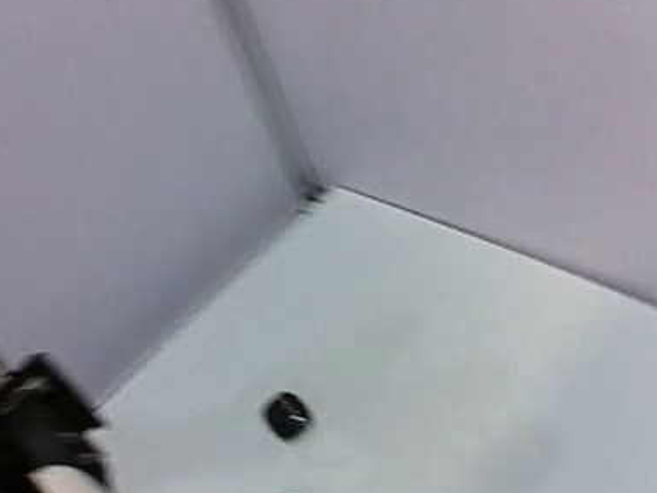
Input: Estimate the camera's range to point 26,2.
Output: 23.3 in
Input: How far from the camera would you say point 33,85 is?
Output: 24.9 in
Input: So how far away from us is point 531,334 in this picture?
Output: 22.9 in
Input: Please report the distance between the lens and point 153,9.
Output: 28.2 in
Input: Determine whether point 256,471 is positioned at a distance of less than 41 in from the camera. (Y/N)
Output: Y
Input: Calculate the distance from point 26,2 to point 153,9.
Output: 6.9 in
Input: Would you say point 351,64 or point 630,393 is farther from the camera?
Output: point 351,64
Input: Give an estimate of the distance between point 256,471 and point 630,393.
Output: 15.0 in
